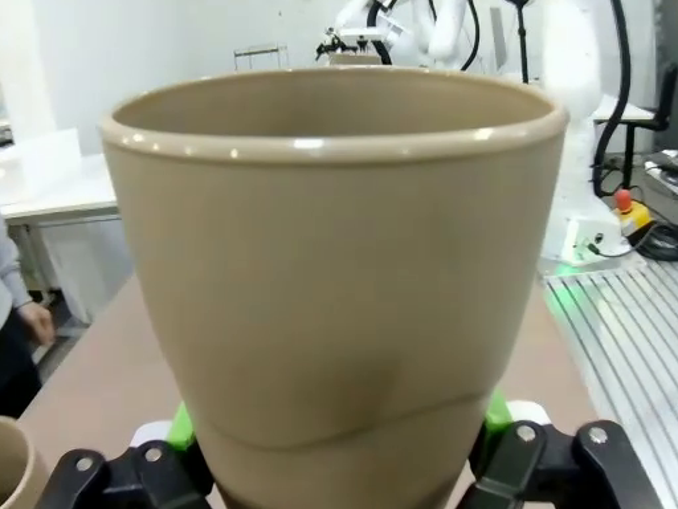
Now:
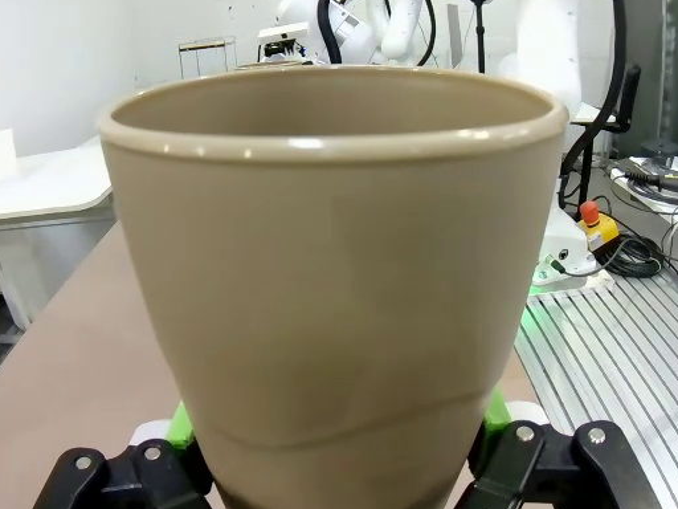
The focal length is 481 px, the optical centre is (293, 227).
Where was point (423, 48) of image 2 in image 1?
[468, 50]
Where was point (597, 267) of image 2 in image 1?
[631, 250]
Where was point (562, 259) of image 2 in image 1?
[597, 242]
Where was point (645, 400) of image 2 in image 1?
[672, 369]
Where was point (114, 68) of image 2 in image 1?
[168, 73]
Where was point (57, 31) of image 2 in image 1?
[113, 37]
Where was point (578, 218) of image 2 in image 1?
[613, 205]
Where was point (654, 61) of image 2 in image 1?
out of view
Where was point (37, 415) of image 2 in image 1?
[123, 368]
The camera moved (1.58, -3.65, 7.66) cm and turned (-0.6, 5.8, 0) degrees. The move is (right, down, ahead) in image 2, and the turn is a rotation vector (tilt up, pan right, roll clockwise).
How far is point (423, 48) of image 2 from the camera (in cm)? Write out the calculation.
In image 1: (468, 50)
Lens distortion: too large to triangulate
Estimated depth ≈ 207.8 cm
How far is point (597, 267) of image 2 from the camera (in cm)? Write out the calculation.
In image 1: (631, 250)
Lens distortion: too large to triangulate
Estimated depth ≈ 78.8 cm
